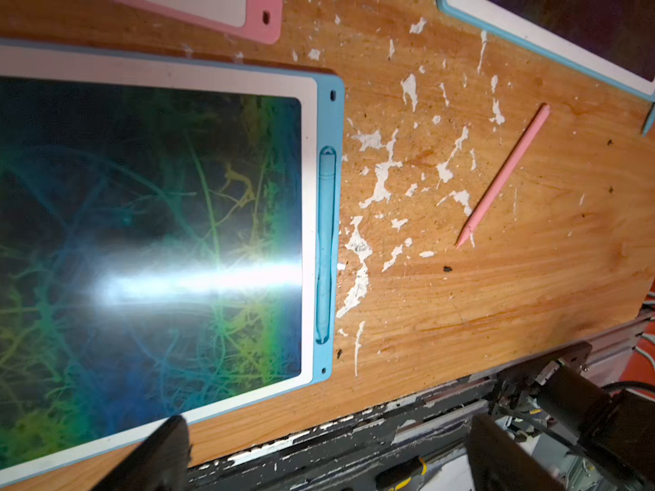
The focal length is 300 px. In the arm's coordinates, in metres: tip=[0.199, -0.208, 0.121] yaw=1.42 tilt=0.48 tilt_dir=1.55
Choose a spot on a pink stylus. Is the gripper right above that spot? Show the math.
Pink stylus: at (473, 220)
Spot straight below the gripper: (249, 289)
Gap right in the image ≈ 0.176 m
Gap up in the image ≈ 0.017 m
Image right, in the arm's axes = (cos(yaw), sin(yaw)) = (cos(1.42), sin(1.42)) = (0.150, 0.989)
Image up, in the arm's axes = (-sin(yaw), cos(yaw)) = (-0.989, 0.150)
Move = gap right · image right + gap up · image up = 0.176 · (0.150, 0.989) + 0.017 · (-0.989, 0.150) = (0.010, 0.177) m
New position = tip + move = (0.199, -0.208) + (0.010, 0.177) = (0.209, -0.031) m
Length of the move = √(0.010² + 0.177²) = 0.177 m
Lined up (within 0.02 m)? 0.177 ≥ 0.02, so no
